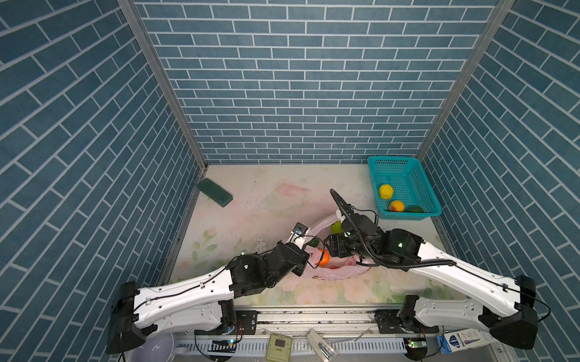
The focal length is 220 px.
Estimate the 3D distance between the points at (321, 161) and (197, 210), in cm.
69.6
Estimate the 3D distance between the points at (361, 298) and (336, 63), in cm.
88.9
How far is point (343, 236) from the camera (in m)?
0.633
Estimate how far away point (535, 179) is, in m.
0.633
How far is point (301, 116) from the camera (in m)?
1.051
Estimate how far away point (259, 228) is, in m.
0.993
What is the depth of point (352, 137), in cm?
114.1
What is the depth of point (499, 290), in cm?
41.6
